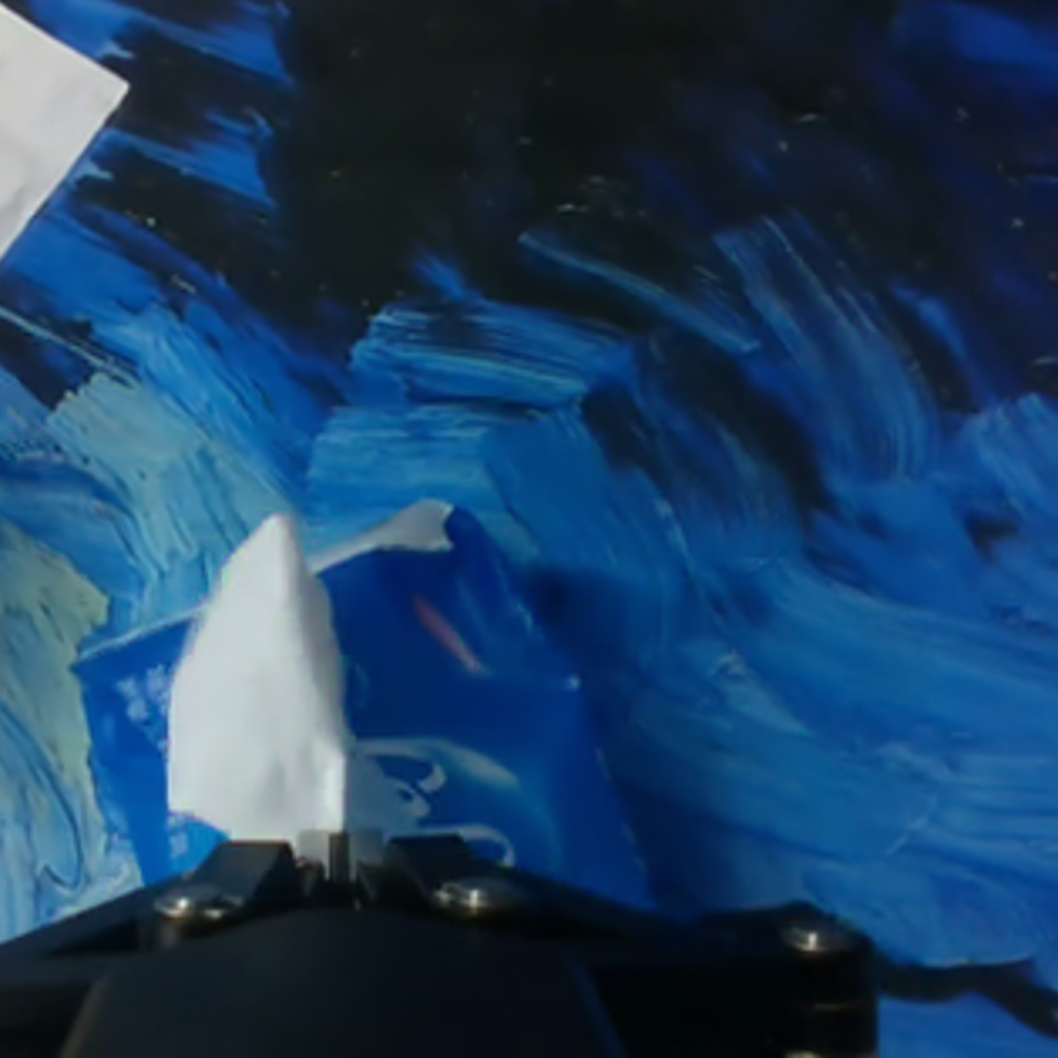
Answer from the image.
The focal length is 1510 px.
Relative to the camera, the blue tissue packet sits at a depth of 31.2 cm.
